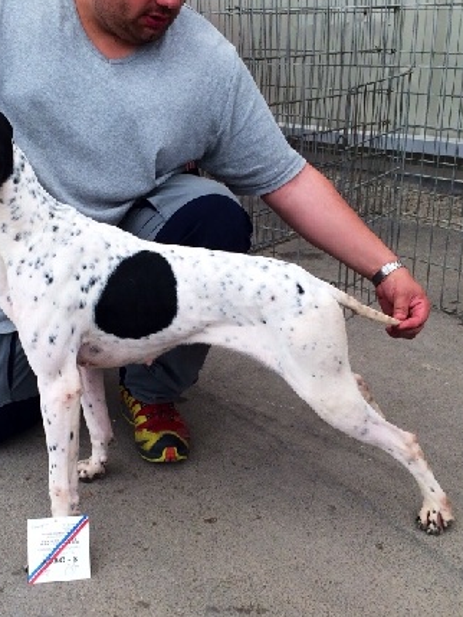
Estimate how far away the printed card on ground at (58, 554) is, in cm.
197.9
